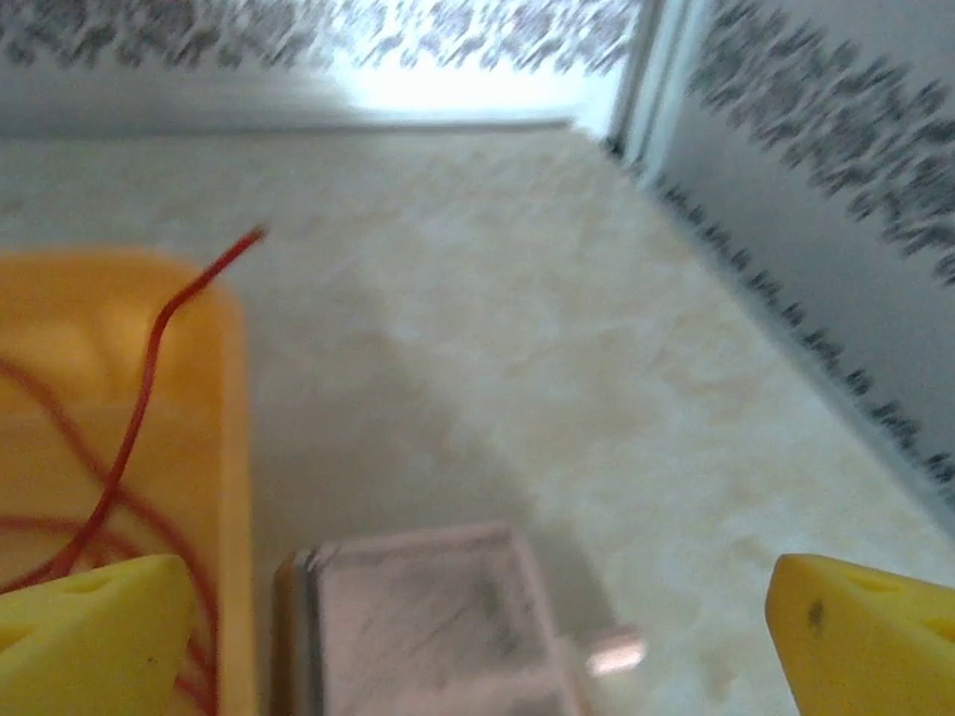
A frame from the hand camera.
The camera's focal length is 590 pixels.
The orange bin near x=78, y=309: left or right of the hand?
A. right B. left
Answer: B.
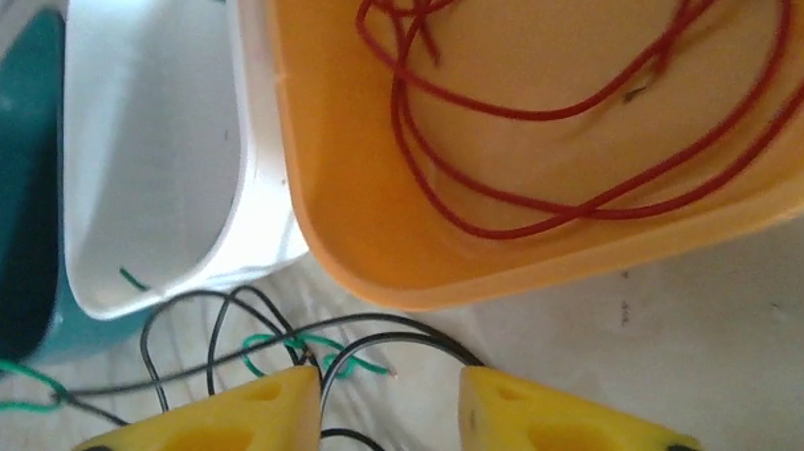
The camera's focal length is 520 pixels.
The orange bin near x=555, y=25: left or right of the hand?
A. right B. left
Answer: A.
